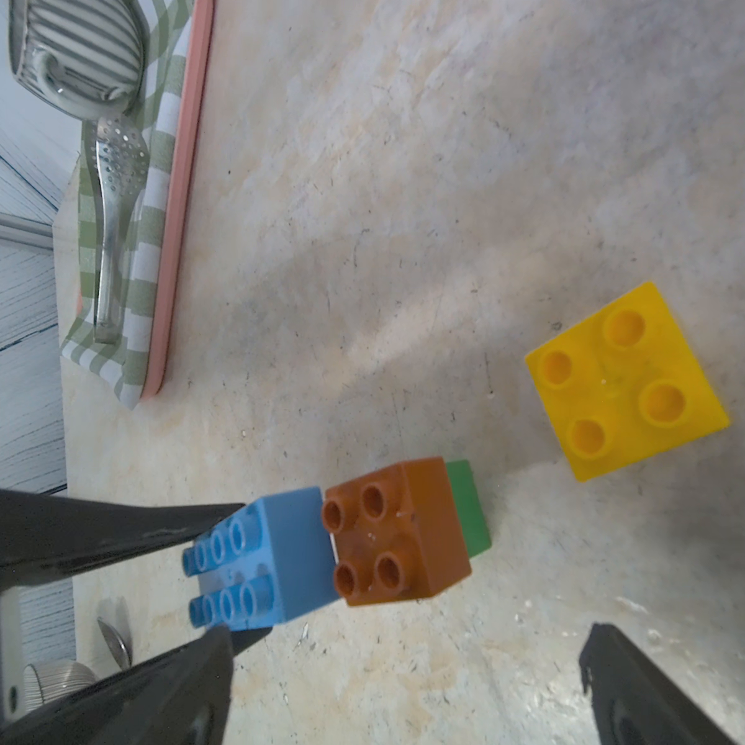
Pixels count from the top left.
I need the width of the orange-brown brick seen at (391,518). I'd put it at 34 mm.
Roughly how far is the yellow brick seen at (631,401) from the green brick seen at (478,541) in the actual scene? Around 77 mm.
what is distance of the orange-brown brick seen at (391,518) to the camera 104 mm, roughly.
